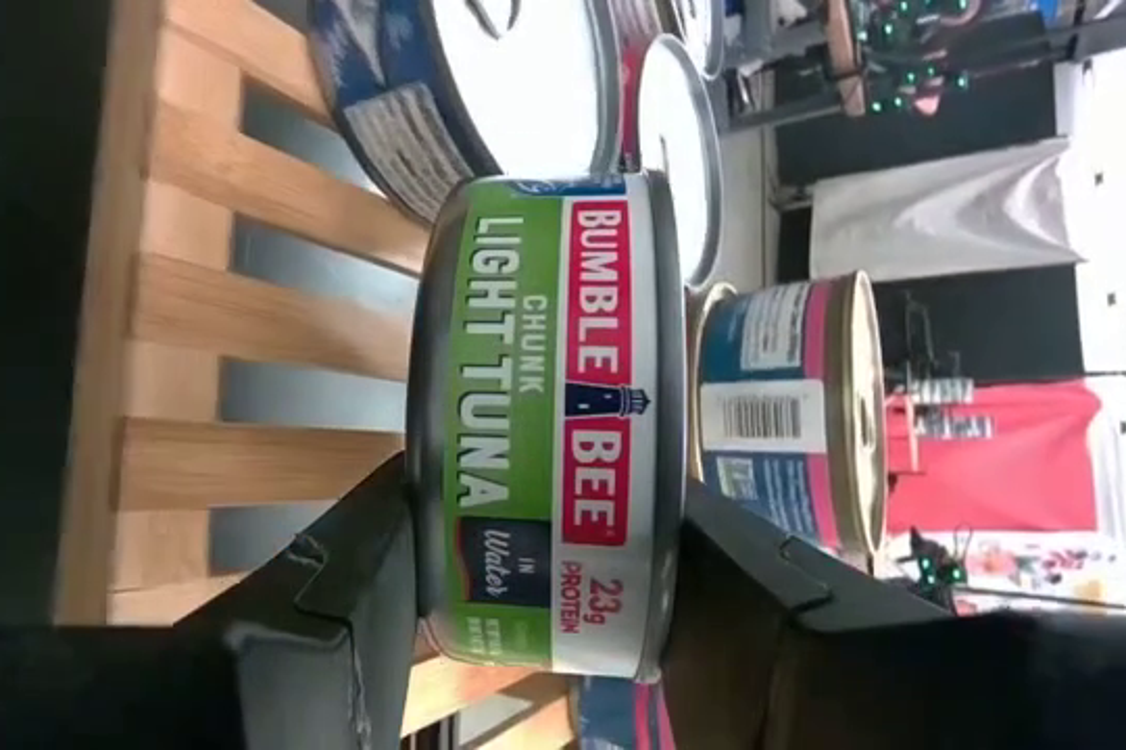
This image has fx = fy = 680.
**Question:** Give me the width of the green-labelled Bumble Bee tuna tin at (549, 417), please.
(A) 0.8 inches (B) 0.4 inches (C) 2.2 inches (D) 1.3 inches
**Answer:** (D) 1.3 inches

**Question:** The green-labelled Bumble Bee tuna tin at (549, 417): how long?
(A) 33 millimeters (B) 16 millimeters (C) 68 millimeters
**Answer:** (C) 68 millimeters

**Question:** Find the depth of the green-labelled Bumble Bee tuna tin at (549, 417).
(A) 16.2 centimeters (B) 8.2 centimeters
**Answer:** (B) 8.2 centimeters

